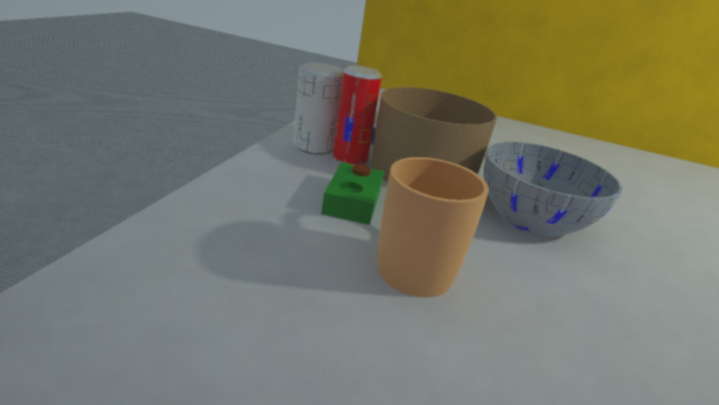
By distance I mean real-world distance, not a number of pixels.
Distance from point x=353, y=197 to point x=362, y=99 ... 0.16 metres
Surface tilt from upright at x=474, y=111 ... 1°
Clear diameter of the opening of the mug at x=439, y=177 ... 0.08 metres
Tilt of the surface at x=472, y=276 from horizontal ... 0°
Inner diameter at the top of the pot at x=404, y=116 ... 0.16 metres
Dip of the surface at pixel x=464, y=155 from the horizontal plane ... 88°
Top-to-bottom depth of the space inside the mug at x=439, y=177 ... 0.10 metres
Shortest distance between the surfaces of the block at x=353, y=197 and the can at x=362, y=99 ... 0.05 metres
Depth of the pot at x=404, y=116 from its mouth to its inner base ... 0.10 metres
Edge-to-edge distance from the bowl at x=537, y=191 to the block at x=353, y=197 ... 0.13 metres
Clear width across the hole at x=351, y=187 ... 0.03 metres
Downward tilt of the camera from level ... 28°
